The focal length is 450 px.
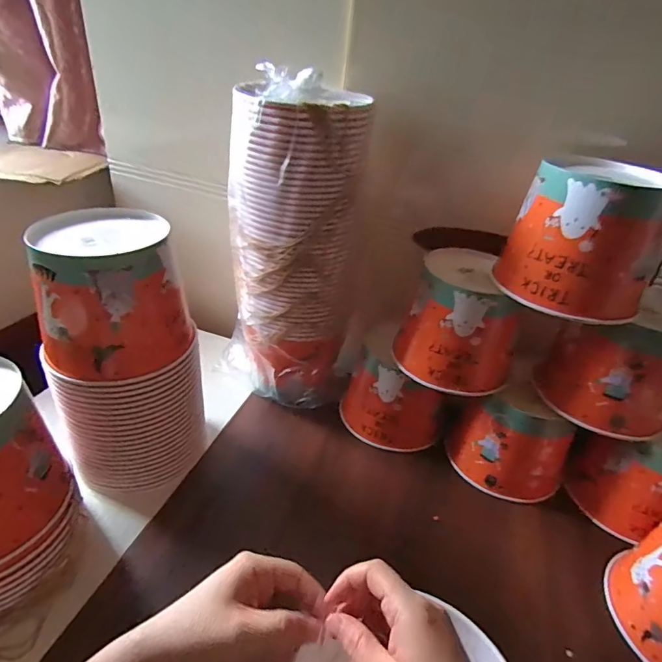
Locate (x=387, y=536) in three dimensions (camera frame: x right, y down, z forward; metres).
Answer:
(0.070, 0.255, 0.551)

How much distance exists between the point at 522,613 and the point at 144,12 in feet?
3.658

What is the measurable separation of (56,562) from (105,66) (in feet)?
2.686

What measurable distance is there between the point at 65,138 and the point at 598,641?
1.268m

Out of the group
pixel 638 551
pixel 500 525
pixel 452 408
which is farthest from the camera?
pixel 452 408

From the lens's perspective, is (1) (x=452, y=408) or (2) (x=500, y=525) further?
(1) (x=452, y=408)

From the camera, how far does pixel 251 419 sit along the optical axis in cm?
67.3

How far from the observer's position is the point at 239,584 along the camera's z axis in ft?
0.948

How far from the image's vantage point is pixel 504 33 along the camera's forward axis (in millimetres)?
861

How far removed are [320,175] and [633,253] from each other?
0.337 m

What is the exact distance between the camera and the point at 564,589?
50.6cm

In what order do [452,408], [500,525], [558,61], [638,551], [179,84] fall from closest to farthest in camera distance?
[638,551] → [500,525] → [452,408] → [558,61] → [179,84]

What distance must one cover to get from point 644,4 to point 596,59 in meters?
0.092

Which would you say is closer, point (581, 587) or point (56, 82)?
point (581, 587)

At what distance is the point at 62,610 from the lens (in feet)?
1.422

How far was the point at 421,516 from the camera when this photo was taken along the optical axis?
57.0 cm

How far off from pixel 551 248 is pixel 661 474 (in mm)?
305

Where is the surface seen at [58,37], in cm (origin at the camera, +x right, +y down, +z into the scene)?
(-56.4, -60.7, 92.1)

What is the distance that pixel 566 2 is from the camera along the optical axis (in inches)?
31.11

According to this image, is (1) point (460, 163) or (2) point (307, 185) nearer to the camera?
(2) point (307, 185)

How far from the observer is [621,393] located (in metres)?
0.492

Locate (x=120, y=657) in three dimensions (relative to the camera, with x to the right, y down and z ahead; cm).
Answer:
(-12.6, 19.6, 26.6)

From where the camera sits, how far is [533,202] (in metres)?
0.472
